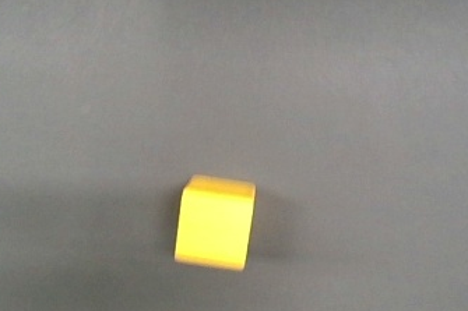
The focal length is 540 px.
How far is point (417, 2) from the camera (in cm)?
40.2
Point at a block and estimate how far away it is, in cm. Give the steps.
Position in the image: (217, 204)
Edge pixels: (208, 265), (221, 179)
Apparent span = sqrt((221 - 208)**2 + (265 - 179)**2) = 87 px
True span ~ 6.5 cm
Depth = focal length * true span / apparent span = 540 * 6.5 / 87 = 40.3 cm
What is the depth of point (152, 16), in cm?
40.5
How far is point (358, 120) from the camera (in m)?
0.415
